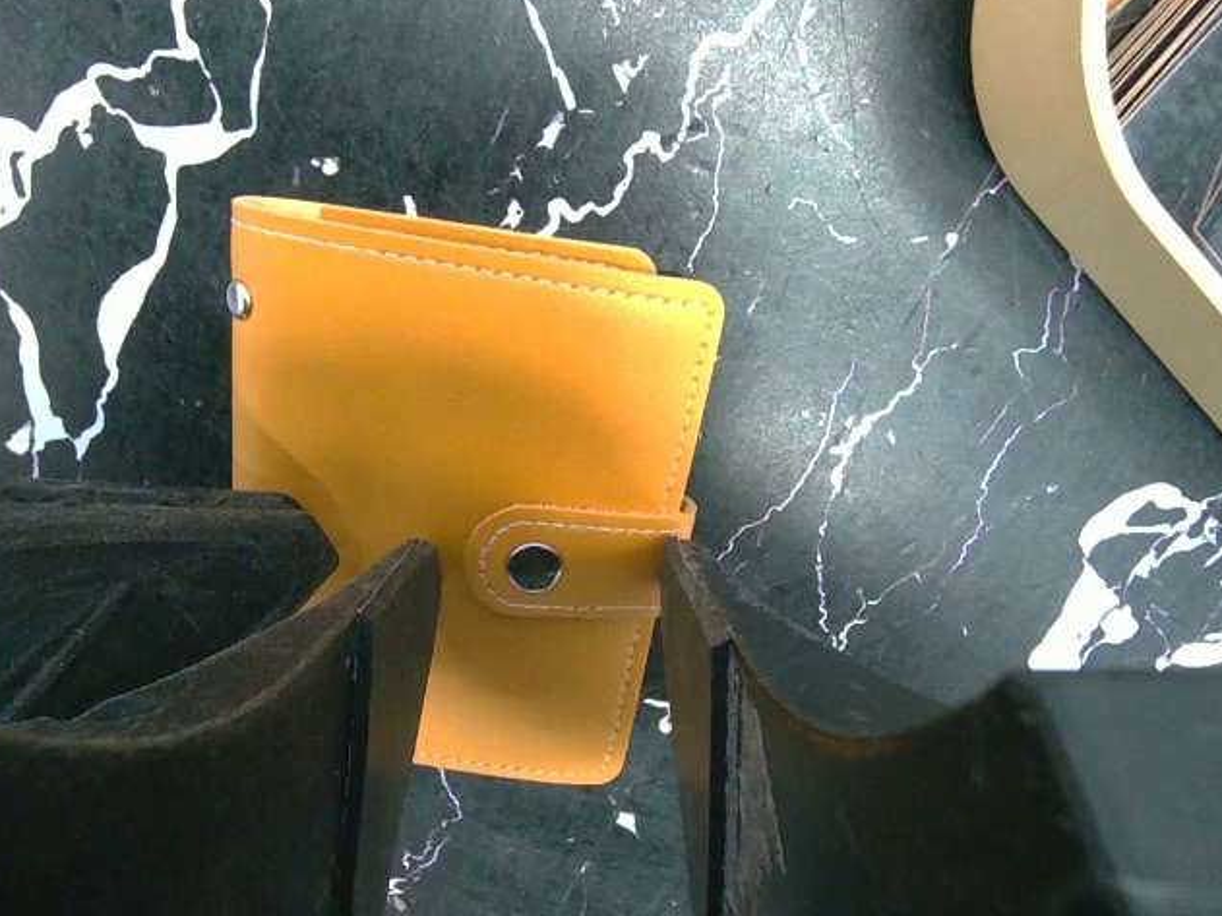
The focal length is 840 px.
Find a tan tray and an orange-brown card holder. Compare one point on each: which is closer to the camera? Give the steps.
Tan tray: at (1083, 200), depth ≈ 10.9 cm
Orange-brown card holder: at (473, 423), depth ≈ 14.0 cm
Compare the depths: 10.9 < 14.0
Closer to the camera: tan tray
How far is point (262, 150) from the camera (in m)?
0.14
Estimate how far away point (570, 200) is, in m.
0.14
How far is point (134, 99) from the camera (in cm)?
13.8
